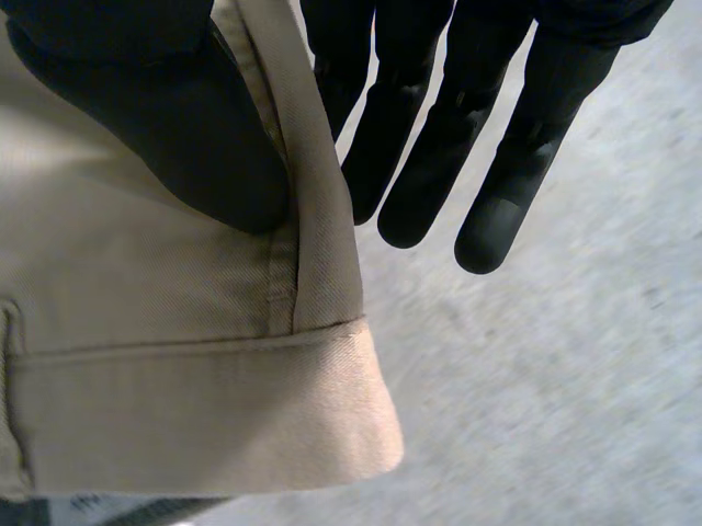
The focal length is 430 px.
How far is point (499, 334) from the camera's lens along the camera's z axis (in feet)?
2.344

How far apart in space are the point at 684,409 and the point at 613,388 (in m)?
0.106

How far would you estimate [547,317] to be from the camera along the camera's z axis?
71.0cm

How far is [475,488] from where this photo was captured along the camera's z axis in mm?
682

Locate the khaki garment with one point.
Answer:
[165,362]

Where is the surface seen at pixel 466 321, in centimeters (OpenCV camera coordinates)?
(20.0, 10.4, 72.4)

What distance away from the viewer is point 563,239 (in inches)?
28.65

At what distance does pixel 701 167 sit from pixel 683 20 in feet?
0.892

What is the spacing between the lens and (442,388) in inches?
28.01

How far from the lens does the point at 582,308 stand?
70.7 cm

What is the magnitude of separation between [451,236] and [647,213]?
0.328m

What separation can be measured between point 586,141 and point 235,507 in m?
0.868

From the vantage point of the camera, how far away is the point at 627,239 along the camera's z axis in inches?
28.21

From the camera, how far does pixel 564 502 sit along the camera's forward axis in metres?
0.663

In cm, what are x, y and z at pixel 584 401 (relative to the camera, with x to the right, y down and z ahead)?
(37.8, 22.7, 68.4)
